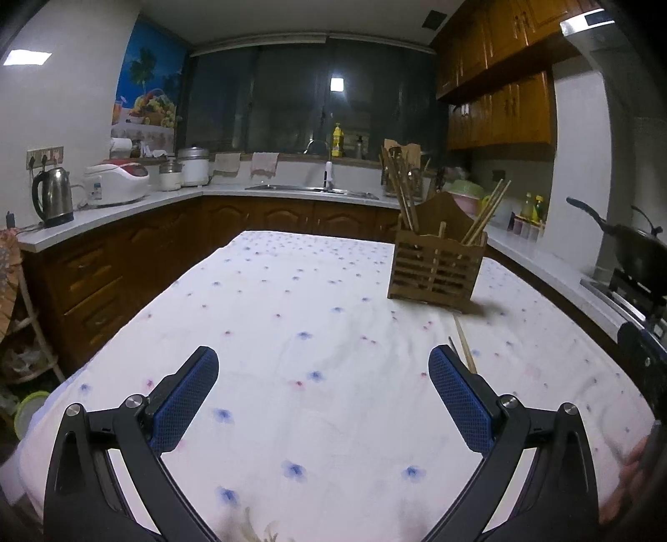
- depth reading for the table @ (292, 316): 0.34m.
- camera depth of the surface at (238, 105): 1.82m.
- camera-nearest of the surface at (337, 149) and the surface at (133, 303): The surface at (133, 303).
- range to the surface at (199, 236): 1.49m.
